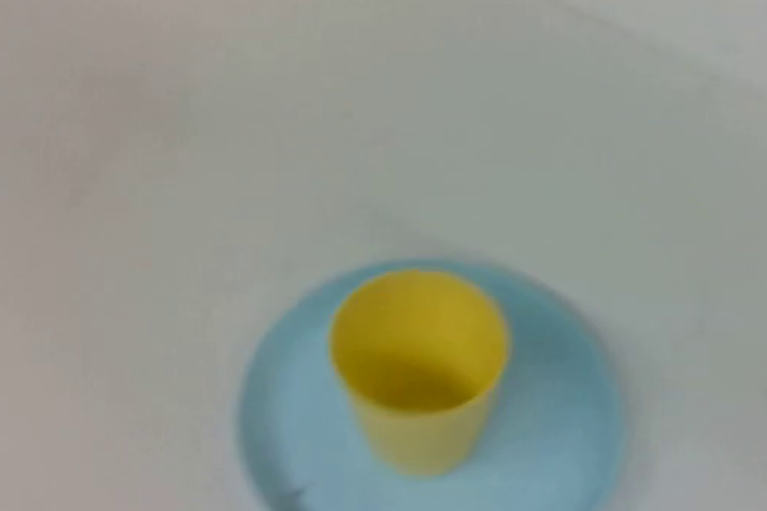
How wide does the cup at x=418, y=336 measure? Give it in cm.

I'd estimate 7.6 centimetres.

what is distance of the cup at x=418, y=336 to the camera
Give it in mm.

439 millimetres or so.

